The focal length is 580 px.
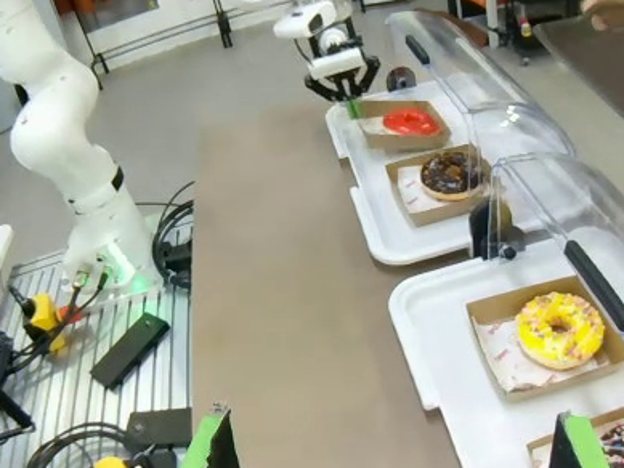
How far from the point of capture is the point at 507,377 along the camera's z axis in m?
0.565

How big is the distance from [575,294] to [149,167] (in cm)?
249.8

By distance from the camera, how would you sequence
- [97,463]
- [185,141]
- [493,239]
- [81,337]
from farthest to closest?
[185,141]
[81,337]
[97,463]
[493,239]

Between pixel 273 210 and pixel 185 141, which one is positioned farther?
pixel 185 141

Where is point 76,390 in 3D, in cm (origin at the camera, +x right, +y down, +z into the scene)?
(-40.1, 25.6, 90.5)

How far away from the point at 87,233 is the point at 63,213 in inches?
72.50

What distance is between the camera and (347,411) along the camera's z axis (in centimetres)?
59.6

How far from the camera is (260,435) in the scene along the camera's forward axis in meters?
0.596

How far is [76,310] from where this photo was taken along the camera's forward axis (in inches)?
39.00

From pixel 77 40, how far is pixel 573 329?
4.210 m

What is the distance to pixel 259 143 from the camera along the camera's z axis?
107.3cm

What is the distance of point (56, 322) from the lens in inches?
38.24

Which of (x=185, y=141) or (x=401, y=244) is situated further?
(x=185, y=141)

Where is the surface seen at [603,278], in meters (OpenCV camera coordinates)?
(0.216, 0.031, 0.395)

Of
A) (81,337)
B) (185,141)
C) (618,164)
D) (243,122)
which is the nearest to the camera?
(81,337)

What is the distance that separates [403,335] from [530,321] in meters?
0.138

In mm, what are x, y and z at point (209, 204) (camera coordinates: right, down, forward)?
(-170, -50, 957)

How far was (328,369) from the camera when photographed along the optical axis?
0.643 metres

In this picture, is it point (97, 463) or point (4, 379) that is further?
point (4, 379)

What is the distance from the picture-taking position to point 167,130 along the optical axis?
121.62 inches

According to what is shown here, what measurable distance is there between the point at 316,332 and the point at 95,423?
15.13 inches

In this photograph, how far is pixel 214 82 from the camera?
3466 millimetres

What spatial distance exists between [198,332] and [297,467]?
9.82 inches
